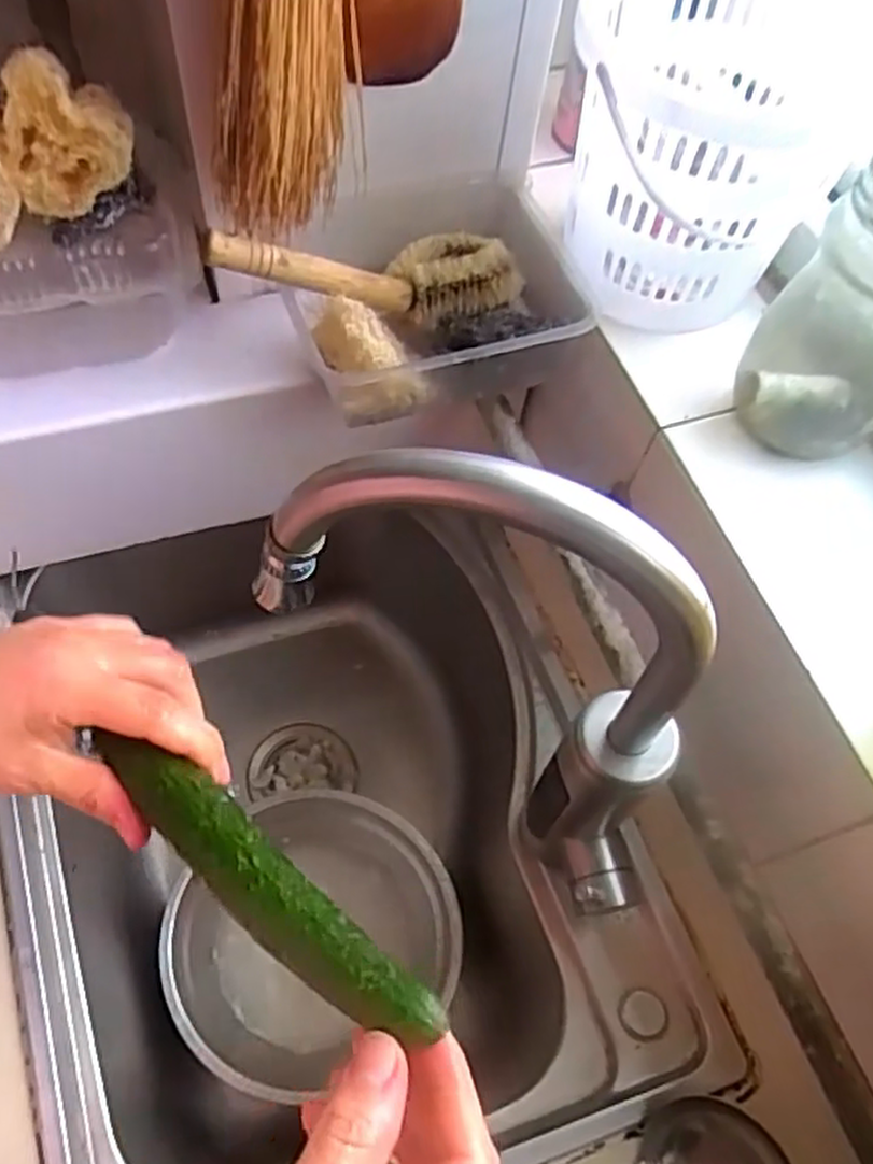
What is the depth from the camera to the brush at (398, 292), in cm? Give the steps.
Edges: (207, 265), (519, 271)
Actual size parallel to the image plane ≈ 20.5 cm
Size in the image = √((519 − 207)² + (271 − 265)²) = 312 px
Focal length ≈ 810 px
Depth = focal length × actual size / size in the image = 810 × 20.5 / 312 = 53.2 cm
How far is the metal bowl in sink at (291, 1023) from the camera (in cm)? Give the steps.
Edges: (177, 1030), (438, 854)
Actual size parallel to the image plane ≈ 28.5 cm
Size in the image = √((438 − 177)² + (1030 − 854)²) = 315 px
Depth = focal length × actual size / size in the image = 810 × 28.5 / 315 = 73.3 cm
